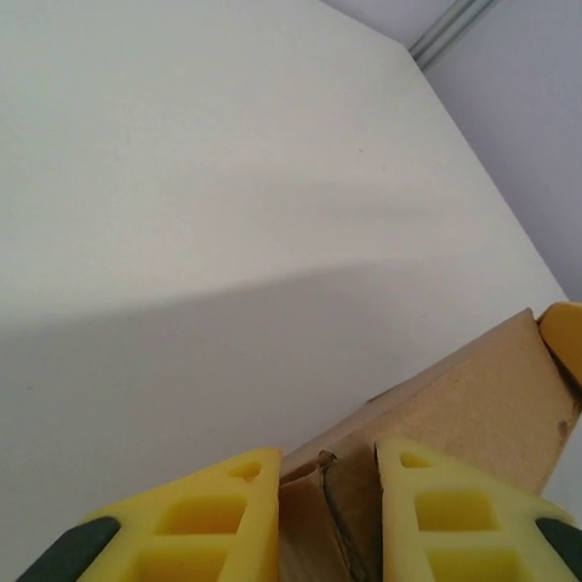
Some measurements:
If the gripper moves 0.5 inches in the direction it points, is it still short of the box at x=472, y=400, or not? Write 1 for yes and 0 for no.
1
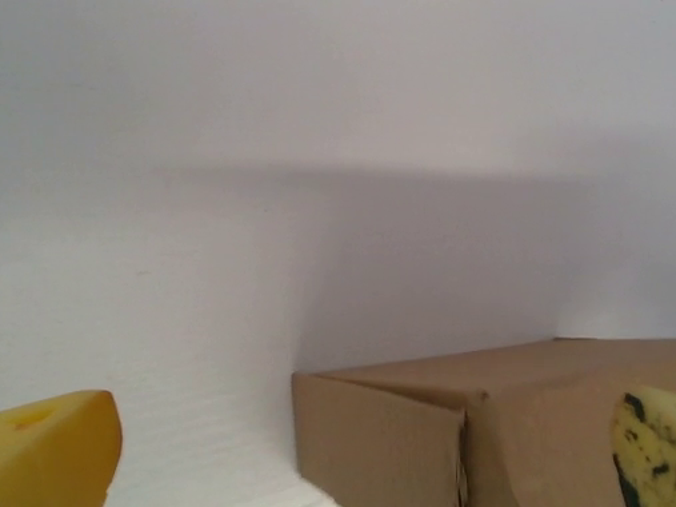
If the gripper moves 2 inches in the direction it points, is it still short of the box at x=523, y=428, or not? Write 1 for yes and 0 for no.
0
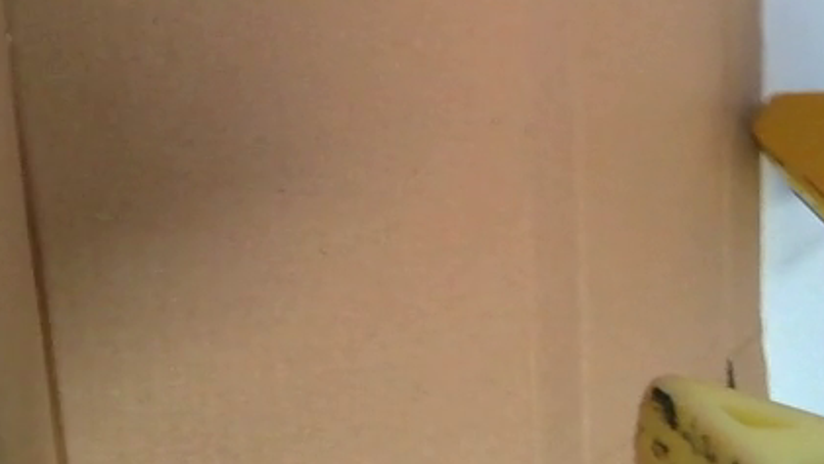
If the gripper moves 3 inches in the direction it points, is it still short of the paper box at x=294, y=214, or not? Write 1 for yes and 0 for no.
0
